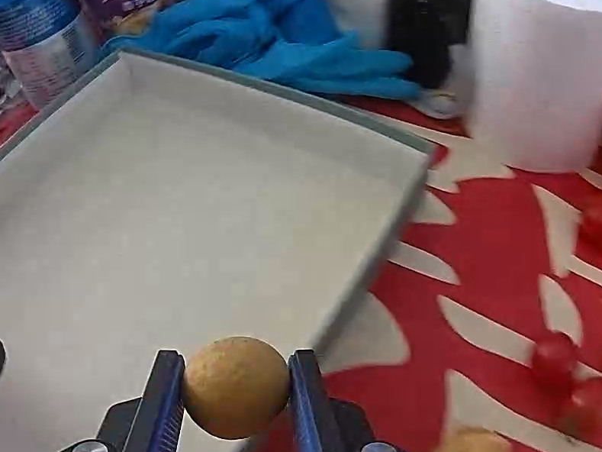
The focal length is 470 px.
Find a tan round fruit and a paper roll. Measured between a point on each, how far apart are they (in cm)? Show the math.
Tan round fruit: at (233, 391), depth ≈ 10.3 cm
Paper roll: at (547, 37), depth ≈ 15.4 cm
Offset in the image plane ≈ 18.0 cm
Depth offset = 15.4 − 10.3 = 5.1 cm
Straight-line distance = √(offset in the image plane² + depth offset²) = √(18.0² + 5.1²) = 18.7 cm
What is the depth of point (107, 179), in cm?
25.9
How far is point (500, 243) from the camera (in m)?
0.194
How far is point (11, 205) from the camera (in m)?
0.261
